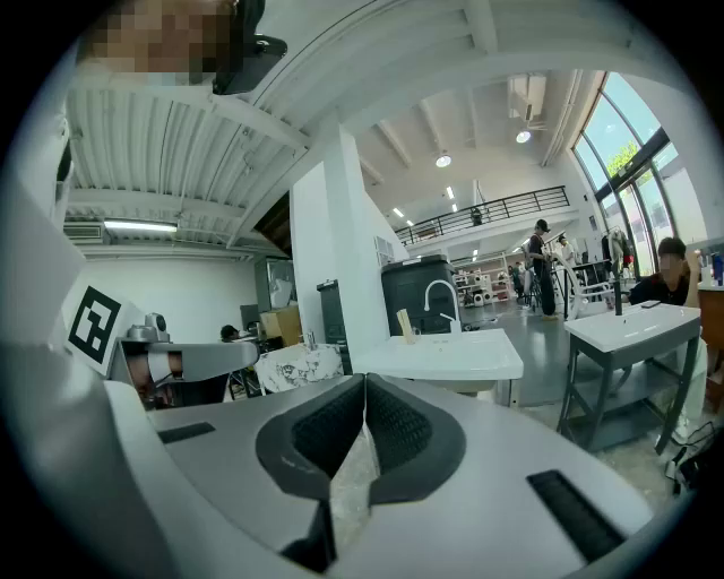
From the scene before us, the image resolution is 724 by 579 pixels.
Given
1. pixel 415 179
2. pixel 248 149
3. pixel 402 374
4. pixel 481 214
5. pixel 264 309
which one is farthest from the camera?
pixel 415 179

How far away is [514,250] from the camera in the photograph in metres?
4.36

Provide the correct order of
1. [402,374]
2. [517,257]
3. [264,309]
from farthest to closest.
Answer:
[517,257] → [264,309] → [402,374]

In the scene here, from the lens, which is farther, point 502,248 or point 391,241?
point 502,248

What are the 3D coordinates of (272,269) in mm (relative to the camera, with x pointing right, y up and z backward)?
(-1436, 326, -2405)

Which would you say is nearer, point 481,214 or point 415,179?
point 481,214

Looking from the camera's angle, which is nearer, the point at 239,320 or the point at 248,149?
the point at 248,149

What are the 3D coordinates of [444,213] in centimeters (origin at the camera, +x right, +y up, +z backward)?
(276.1, 276.4, -544.2)

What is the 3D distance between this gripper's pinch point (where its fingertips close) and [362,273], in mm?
974

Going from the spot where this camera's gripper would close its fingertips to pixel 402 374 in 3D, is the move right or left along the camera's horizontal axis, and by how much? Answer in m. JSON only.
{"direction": "right", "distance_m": 0.153}

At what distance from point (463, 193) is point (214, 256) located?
7372mm

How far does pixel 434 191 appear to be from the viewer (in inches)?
203.42

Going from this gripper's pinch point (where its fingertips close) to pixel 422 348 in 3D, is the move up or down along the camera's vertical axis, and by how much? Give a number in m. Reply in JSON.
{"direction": "down", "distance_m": 0.256}

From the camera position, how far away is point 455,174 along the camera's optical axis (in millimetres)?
4727

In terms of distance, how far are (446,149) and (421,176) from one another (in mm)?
1291

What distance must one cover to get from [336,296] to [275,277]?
4.678 feet

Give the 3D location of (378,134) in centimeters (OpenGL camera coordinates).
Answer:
(37.4, 478.1, -410.0)

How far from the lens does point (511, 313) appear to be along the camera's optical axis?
9.487ft

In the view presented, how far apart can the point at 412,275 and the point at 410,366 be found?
0.71m

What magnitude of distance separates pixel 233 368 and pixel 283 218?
10.101ft

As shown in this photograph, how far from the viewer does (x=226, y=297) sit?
10.739ft

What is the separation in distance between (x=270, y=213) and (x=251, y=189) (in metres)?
0.51

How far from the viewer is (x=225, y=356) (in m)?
0.12

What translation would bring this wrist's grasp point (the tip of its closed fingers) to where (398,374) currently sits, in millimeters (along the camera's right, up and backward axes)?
(141, -291, -546)

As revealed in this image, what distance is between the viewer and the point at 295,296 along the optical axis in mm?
2624

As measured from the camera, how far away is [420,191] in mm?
5431

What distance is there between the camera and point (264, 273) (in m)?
2.39
